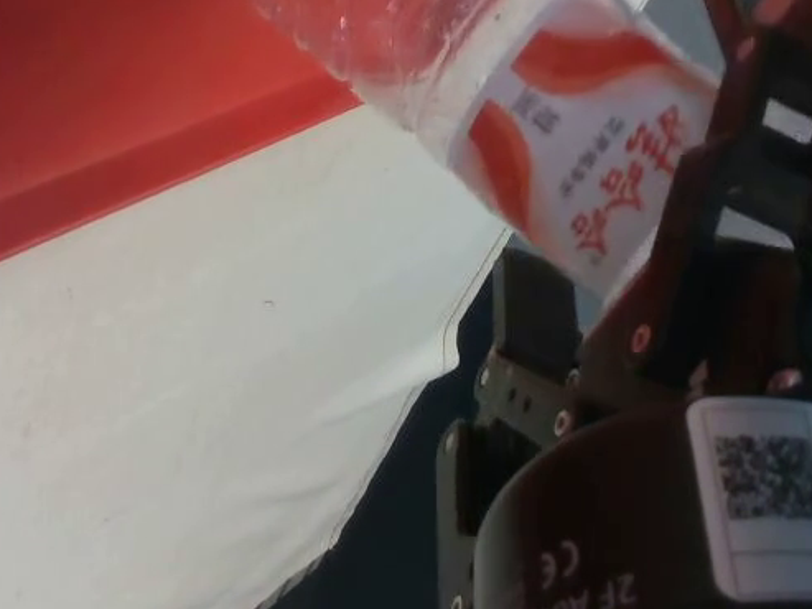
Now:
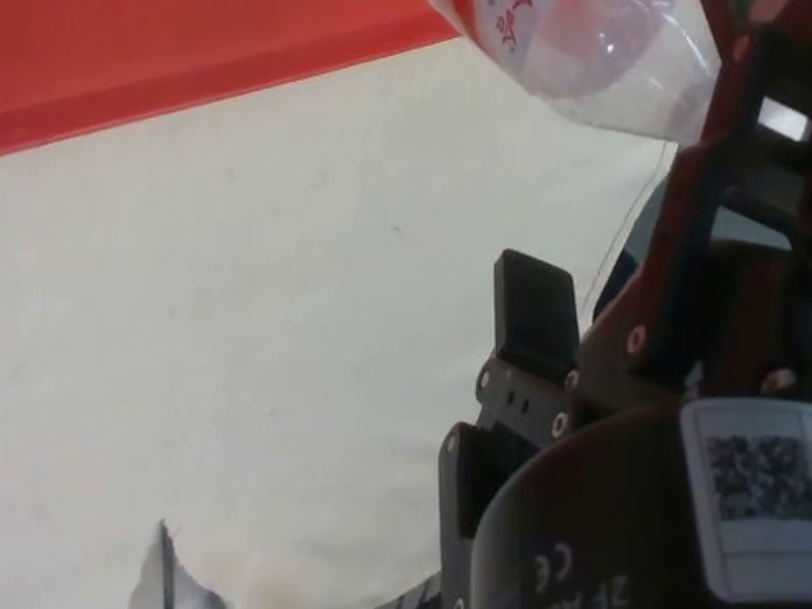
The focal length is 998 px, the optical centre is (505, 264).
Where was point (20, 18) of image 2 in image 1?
out of view
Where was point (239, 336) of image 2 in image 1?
[76, 456]
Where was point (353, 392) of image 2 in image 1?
[204, 469]
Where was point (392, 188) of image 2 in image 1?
[272, 260]
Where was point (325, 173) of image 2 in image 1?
[196, 263]
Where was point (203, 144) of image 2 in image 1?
[44, 265]
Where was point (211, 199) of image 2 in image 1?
[51, 325]
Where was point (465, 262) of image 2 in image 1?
[340, 314]
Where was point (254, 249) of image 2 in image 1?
[102, 363]
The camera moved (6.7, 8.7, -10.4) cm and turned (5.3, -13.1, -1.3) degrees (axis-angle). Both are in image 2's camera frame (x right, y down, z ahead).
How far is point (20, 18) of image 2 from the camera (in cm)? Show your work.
In image 1: out of view, so can't triangulate
Estimated depth ≈ 36.4 cm
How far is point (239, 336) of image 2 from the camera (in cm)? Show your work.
In image 1: (76, 456)
Lens distortion: small
Corrected for the turn = (76, 456) rotated by (-5.3, 13.1, 1.3) degrees = (315, 531)
Disparity in y = 531 - 336 = 195 px
Pixels from centre = 531 - 264 = 267 px
Depth = (focal length * move down - pixels from centre * move ahead) / disparity = (998 * 8.7 - 267 * (-10.4)) / 195 = (8682.6 - (-2776.8)) / 195 = 11459.4 / 195 = 58.8 cm
